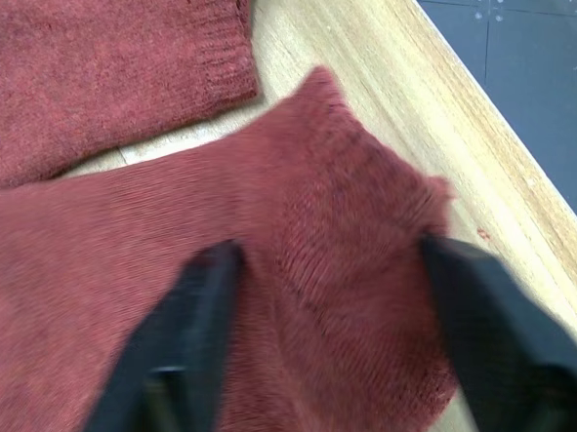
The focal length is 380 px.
Is pixel column 217, row 414 further away from the camera than pixel column 304, row 194? nope
How far back from the lens is pixel column 290, row 342 in centimetres? Roughly is fine. Close to 9 cm.
Given 30 cm, is pixel column 185, row 150 nearer the camera than that? yep
Pixel column 18, row 379 — depth in centimetres? Roughly is fine. Its depth is about 10 cm.
In terms of distance from the camera, does pixel column 178, row 249 exceed pixel column 563, row 21? nope
